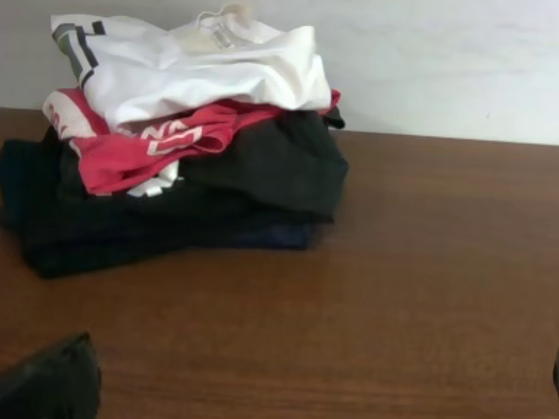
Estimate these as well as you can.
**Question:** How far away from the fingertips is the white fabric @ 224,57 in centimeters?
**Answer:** 34.3 cm

